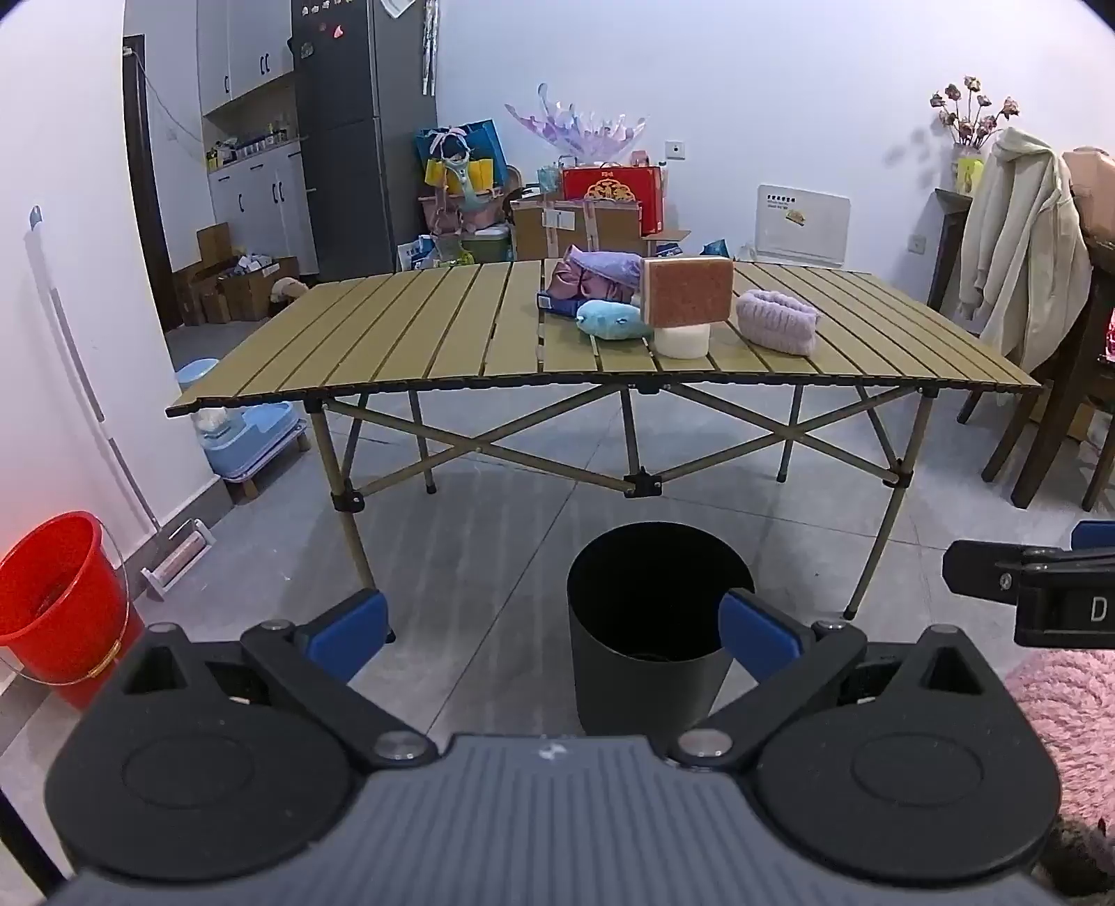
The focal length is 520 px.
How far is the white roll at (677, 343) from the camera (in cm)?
56.6
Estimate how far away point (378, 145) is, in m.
1.958
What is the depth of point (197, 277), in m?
2.666
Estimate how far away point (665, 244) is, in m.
2.251
